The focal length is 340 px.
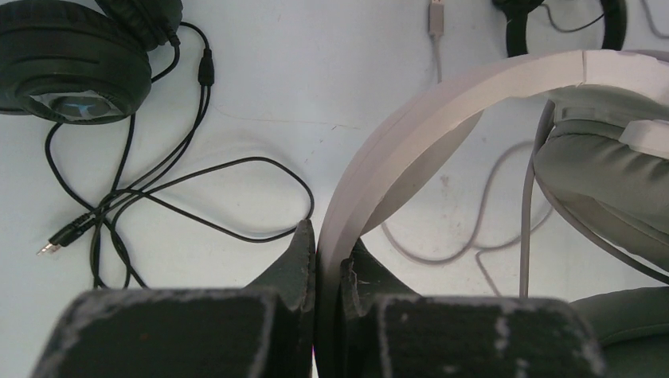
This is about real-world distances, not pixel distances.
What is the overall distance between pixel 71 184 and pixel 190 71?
148 millimetres

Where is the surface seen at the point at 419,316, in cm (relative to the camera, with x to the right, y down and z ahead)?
(0.8, 1.2, 3.3)

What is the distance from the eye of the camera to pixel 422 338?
3.2 cm

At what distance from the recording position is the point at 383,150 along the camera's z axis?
10.2cm

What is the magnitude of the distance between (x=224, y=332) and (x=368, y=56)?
1.241 feet

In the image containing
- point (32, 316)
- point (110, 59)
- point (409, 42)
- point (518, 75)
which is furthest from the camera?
point (409, 42)

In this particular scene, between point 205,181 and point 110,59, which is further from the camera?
point 205,181

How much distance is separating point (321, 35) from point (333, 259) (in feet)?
1.057

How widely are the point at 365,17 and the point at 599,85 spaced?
320 mm

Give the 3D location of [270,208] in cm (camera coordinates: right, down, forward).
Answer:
(-6.4, 1.9, 34.1)

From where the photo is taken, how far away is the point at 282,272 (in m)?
0.090

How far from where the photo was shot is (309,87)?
1.170 ft

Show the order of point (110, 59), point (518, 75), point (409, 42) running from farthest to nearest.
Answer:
point (409, 42), point (110, 59), point (518, 75)

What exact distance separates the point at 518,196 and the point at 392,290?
386mm

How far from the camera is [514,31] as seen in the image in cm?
38.2

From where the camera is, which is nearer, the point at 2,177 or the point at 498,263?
the point at 2,177

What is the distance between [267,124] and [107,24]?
150 millimetres

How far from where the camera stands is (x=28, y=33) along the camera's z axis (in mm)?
216

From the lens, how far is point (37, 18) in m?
0.217

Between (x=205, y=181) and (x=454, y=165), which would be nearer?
(x=205, y=181)

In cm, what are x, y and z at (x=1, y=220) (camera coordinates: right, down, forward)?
(-28.3, 2.7, 29.1)

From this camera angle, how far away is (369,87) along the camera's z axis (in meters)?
0.371

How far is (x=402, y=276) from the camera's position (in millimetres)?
367
